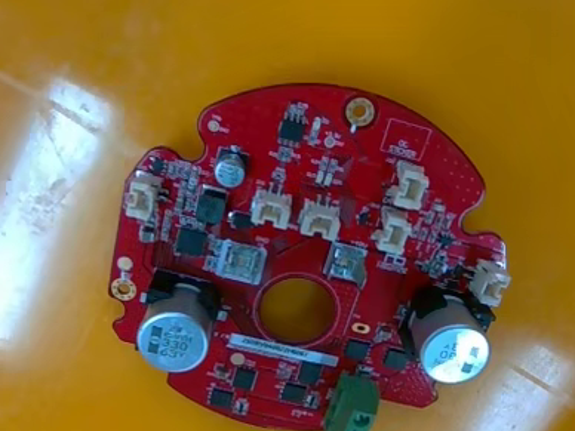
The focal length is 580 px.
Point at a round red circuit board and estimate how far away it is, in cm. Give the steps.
Location: (307, 268)
Endpoints: (123, 193), (492, 323)
Size in pixels = sqrt((492 - 123)^2 + (323 - 193)^2) = 391 px
Physical size: about 8.9 cm
Depth = focal length * physical size / size in pixels = 580 * 8.9 / 391 = 13.2 cm
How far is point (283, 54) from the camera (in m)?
0.135
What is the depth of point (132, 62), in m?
0.135
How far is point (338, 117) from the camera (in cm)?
12.5
